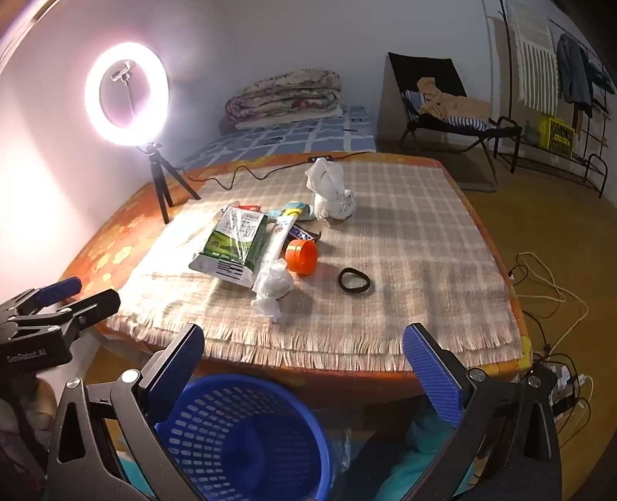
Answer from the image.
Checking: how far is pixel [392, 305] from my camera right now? Its depth is about 27.2 cm.
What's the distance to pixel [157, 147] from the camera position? About 45.2 cm from the camera.
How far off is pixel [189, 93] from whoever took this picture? About 108.2 cm from the camera.
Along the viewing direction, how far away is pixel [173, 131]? About 102.9 cm.
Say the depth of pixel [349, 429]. Looks like 39.6 cm.
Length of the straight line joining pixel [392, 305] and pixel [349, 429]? That's roughly 33.1 cm.
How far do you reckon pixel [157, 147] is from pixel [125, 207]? Roughly 46.7 cm.
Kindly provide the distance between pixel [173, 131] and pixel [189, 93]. I'd say 32.8 cm.
